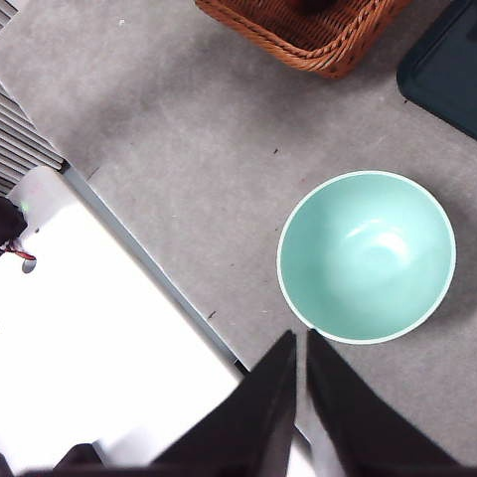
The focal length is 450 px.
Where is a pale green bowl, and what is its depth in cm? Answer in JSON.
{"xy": [367, 252], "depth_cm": 35.2}
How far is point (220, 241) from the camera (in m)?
0.403
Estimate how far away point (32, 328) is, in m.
0.446
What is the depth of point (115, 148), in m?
0.484
